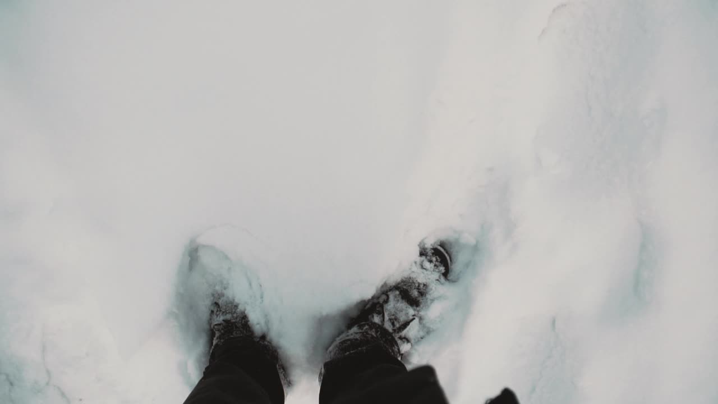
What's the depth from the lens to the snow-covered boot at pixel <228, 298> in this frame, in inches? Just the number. 28
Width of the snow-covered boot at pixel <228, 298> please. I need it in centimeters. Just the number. 13
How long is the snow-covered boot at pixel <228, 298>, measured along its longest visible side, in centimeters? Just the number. 28
